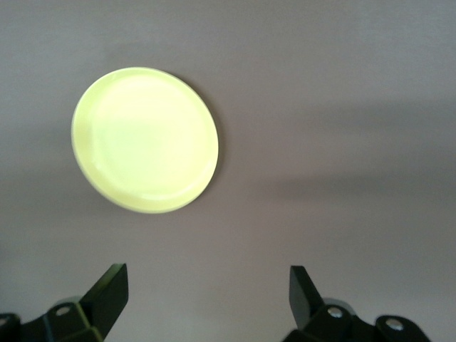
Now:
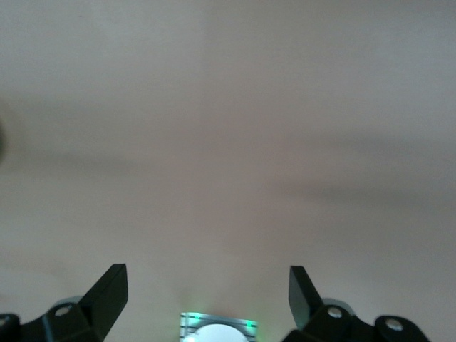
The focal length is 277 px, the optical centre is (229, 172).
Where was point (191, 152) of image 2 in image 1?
[126, 214]
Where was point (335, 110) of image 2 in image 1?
[315, 128]
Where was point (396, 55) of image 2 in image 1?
[393, 32]
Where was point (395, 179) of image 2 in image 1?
[422, 211]
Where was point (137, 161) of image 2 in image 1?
[61, 233]
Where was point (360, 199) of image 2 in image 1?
[374, 244]
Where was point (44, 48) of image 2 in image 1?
out of view
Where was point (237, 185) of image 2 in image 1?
[198, 247]
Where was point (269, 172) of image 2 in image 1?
[238, 226]
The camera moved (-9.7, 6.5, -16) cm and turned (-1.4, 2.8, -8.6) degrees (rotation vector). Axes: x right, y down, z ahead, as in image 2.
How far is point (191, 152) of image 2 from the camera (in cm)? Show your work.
Same point in image 1: (126, 214)
Lens distortion: small
Corrected for the turn = (126, 214) rotated by (1.4, -2.8, 8.6) degrees = (106, 191)
Parallax in x = 106 − 191 = -85 px
Pixels from centre = 106 − 229 = -123 px
Depth = (focal length × move right − pixels from centre × move ahead) ÷ parallax = (277 × (-9.7) − (-123) × (-16)) ÷ (-85) = (-2686.9 − 1968) ÷ (-85) = -4654.9 ÷ (-85) = 54.8 cm
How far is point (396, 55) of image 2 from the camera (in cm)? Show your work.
Same point in image 1: (393, 32)
Lens distortion: small
Corrected for the turn = (393, 32) rotated by (1.4, -2.8, 8.6) degrees = (396, 52)
Parallax in y = 52 − 55 = -3 px, too small to triangulate
Depth ≈ 46.3 cm
